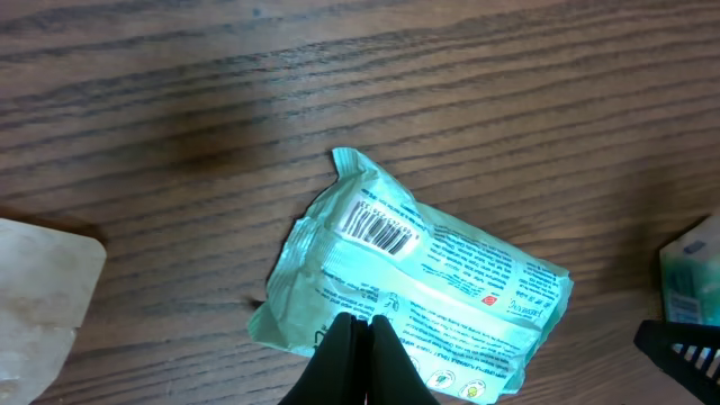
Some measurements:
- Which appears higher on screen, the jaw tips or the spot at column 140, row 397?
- the jaw tips
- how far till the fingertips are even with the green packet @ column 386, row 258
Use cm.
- 4.2 centimeters
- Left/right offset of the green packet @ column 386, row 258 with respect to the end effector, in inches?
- 0.4 inches right
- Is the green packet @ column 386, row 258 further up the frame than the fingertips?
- yes
